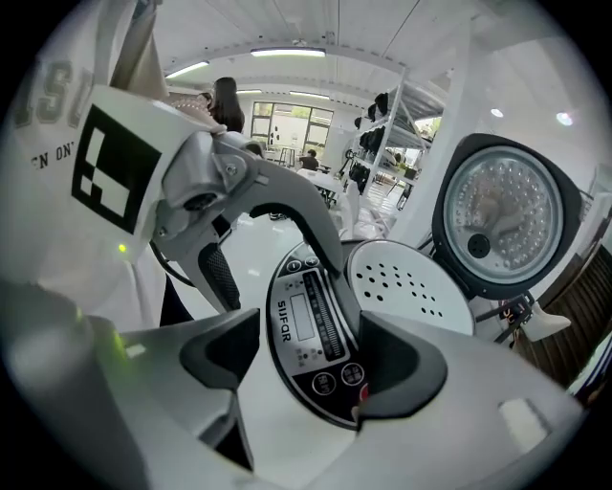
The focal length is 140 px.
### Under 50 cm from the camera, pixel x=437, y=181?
no

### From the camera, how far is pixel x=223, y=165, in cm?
7.9 cm

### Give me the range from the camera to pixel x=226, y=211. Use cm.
10.4 cm

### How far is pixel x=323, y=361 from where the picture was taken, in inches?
3.3 in

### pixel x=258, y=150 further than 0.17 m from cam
no

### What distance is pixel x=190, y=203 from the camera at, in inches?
2.8 in

